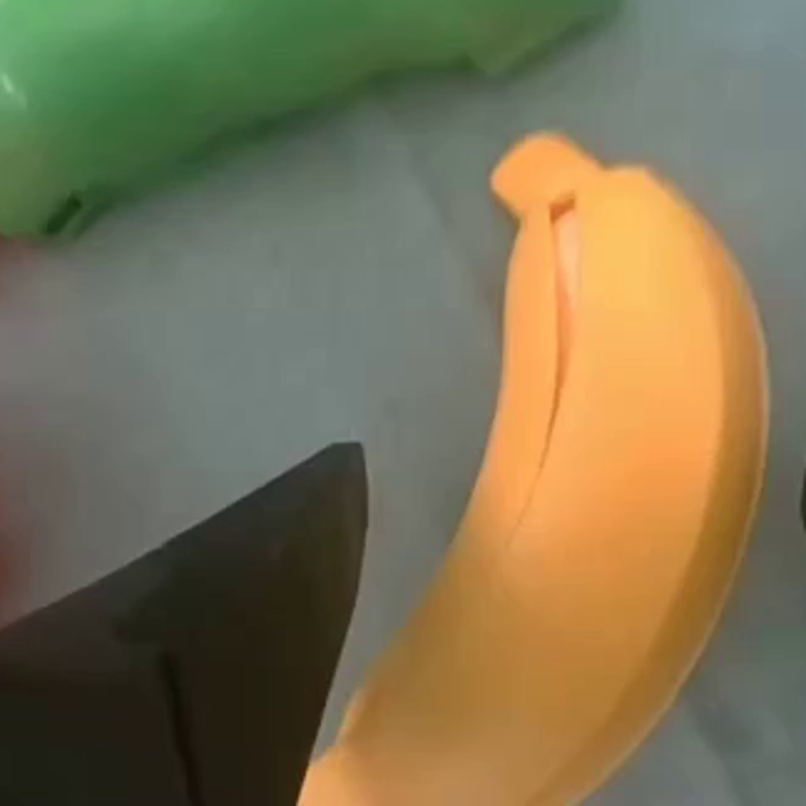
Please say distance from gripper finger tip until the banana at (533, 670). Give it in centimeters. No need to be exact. Measured at the fingertips, my distance to the banana at (533, 670) is 3 centimeters.
